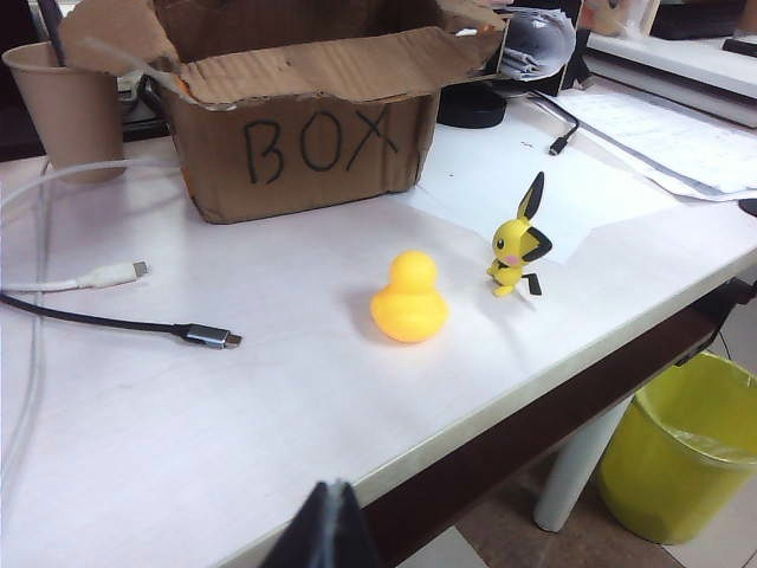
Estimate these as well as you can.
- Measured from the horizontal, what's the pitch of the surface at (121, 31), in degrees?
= 29
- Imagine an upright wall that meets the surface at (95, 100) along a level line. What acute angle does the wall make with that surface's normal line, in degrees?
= 79
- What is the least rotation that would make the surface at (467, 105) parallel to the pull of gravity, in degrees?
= 86
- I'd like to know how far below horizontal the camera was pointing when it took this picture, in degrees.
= 36
